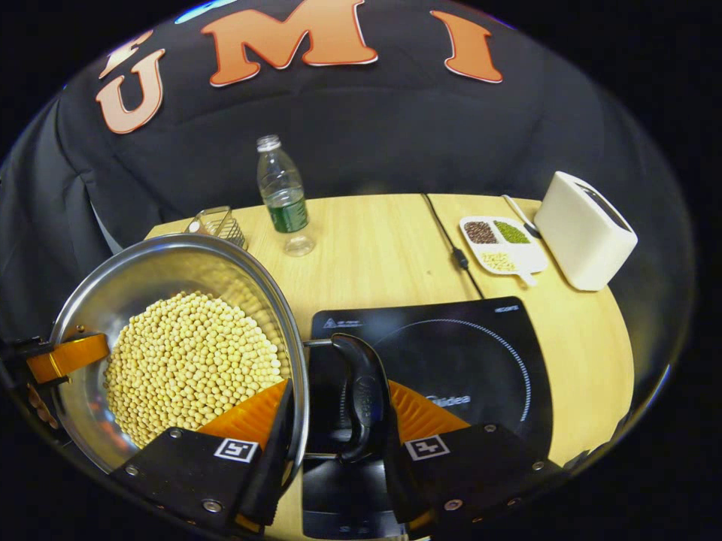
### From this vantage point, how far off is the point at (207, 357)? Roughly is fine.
168 mm

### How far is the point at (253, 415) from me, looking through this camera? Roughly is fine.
91 mm

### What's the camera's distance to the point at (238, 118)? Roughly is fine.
364 mm

